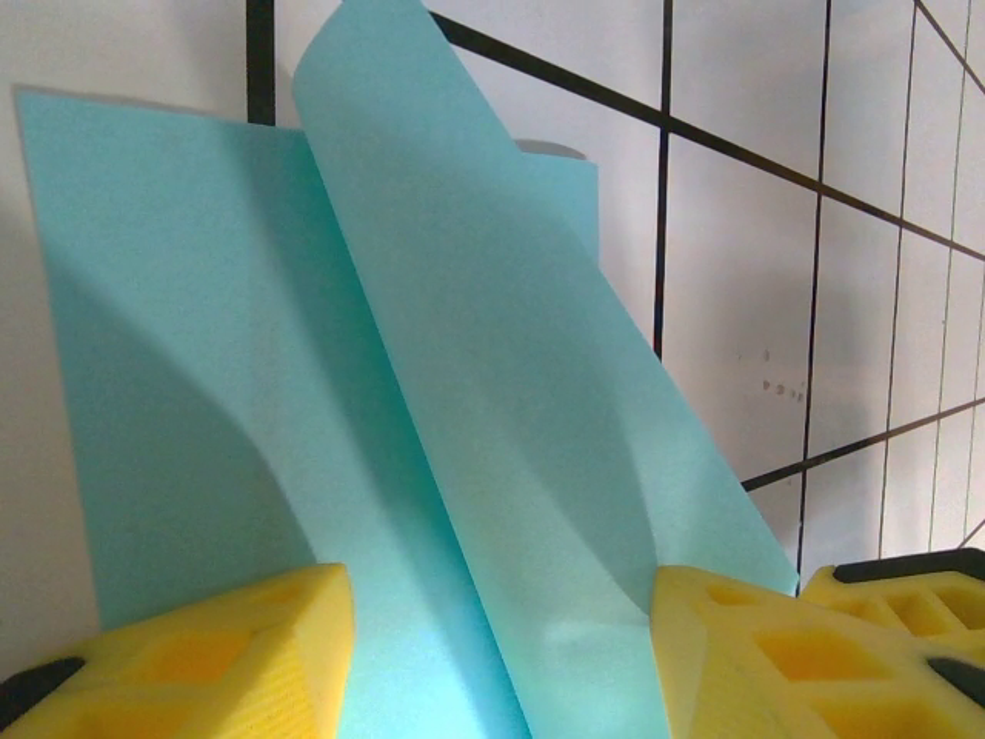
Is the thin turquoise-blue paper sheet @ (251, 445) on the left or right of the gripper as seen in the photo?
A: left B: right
A
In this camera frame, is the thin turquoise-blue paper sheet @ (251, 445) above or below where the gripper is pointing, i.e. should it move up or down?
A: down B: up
B
